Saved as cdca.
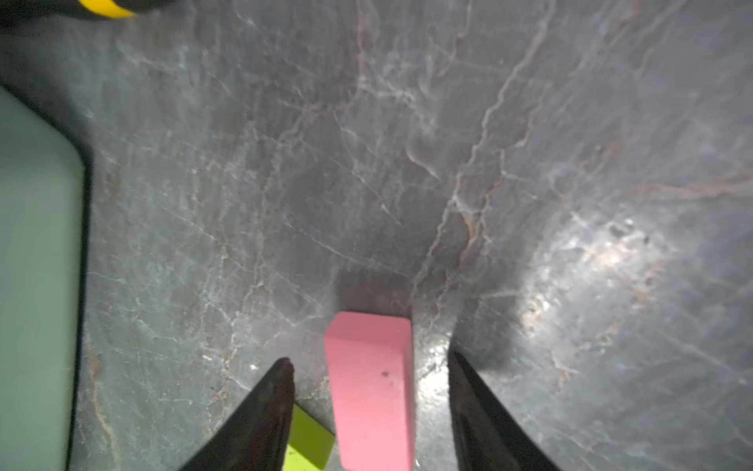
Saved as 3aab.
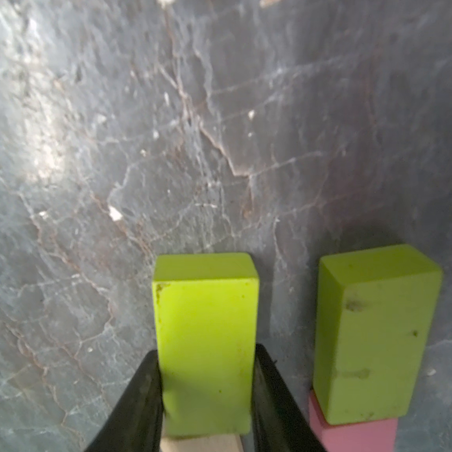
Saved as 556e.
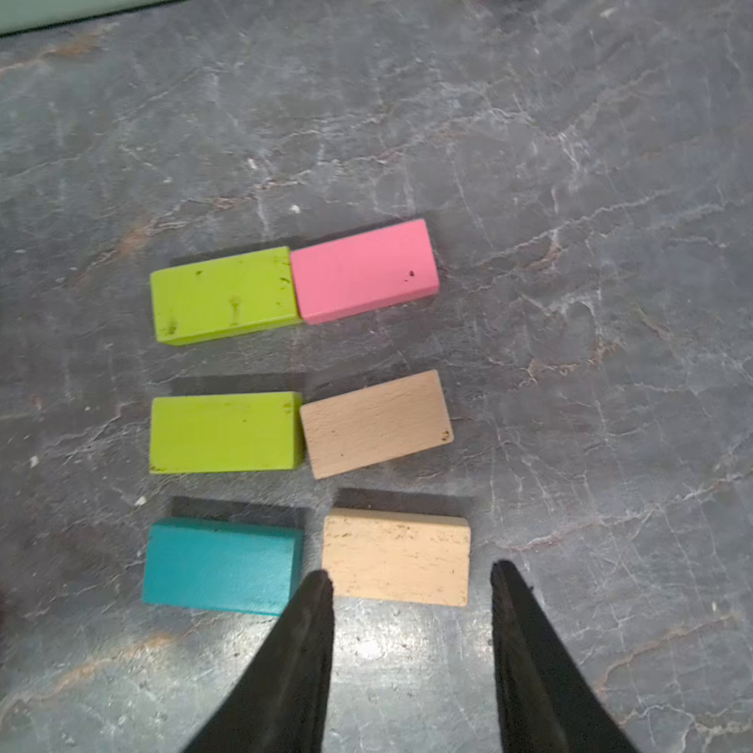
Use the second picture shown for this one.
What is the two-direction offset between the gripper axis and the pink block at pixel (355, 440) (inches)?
2.3 right, then 1.1 down

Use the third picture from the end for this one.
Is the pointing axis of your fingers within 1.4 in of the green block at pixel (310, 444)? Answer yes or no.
no

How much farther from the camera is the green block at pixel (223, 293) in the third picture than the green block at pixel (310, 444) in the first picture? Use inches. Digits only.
2.4

